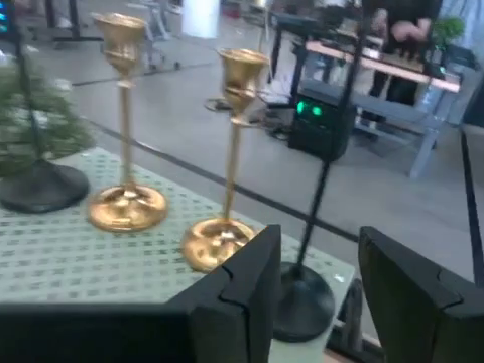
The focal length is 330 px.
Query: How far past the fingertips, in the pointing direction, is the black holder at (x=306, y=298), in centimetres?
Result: 9
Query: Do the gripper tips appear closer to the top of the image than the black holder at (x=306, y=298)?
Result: yes
